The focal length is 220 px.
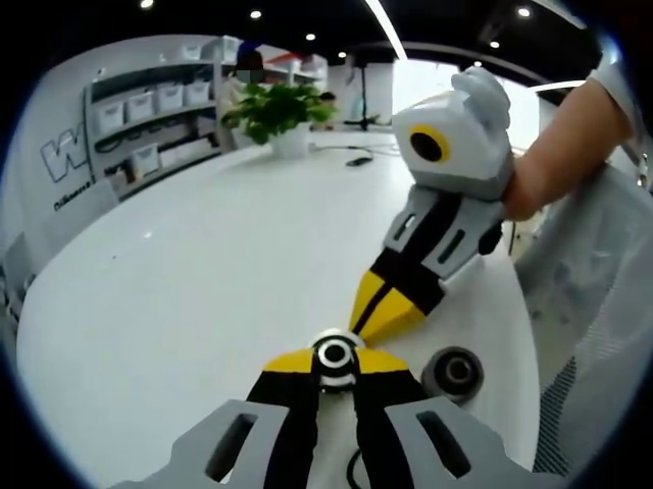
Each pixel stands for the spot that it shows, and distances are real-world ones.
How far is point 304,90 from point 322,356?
765mm

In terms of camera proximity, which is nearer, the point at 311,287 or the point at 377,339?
the point at 377,339

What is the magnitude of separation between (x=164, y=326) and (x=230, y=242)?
14.3 centimetres

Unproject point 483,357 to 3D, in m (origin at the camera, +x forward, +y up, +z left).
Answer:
(0.123, -0.083, -0.117)

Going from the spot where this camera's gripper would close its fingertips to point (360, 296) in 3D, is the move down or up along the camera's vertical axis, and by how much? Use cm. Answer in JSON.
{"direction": "up", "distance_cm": 2.5}

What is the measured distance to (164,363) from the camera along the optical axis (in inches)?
4.77

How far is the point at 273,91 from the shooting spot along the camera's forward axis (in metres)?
0.56

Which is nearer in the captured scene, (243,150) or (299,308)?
(299,308)

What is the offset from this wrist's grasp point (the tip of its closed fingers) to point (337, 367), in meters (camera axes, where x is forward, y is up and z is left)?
(-0.005, -0.008, 0.001)

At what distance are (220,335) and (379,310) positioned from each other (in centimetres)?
12.6

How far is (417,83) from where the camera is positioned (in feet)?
11.19

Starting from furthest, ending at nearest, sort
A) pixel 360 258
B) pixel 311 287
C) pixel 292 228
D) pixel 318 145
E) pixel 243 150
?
pixel 243 150 → pixel 318 145 → pixel 292 228 → pixel 360 258 → pixel 311 287

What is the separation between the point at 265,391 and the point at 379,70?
5.54 m

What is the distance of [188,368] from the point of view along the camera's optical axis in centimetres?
12.3

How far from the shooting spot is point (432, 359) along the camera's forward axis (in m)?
0.12

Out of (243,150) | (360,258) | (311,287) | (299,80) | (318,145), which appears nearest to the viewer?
(311,287)

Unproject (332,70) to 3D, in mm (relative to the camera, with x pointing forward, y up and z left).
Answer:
(3661, 4069, -5)

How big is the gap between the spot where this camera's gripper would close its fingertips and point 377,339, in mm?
46

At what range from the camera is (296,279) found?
8.17 inches

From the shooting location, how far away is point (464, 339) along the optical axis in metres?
0.14

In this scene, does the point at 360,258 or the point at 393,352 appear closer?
the point at 393,352

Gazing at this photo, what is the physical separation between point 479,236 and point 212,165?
1002 millimetres

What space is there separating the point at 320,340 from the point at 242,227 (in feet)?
0.76

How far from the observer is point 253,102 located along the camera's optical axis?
0.57m

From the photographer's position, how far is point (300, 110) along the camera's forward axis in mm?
587

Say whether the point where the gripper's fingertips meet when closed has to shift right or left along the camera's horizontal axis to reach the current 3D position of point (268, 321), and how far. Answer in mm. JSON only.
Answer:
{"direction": "left", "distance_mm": 55}

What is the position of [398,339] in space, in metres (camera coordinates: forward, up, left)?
(0.148, -0.067, -0.050)
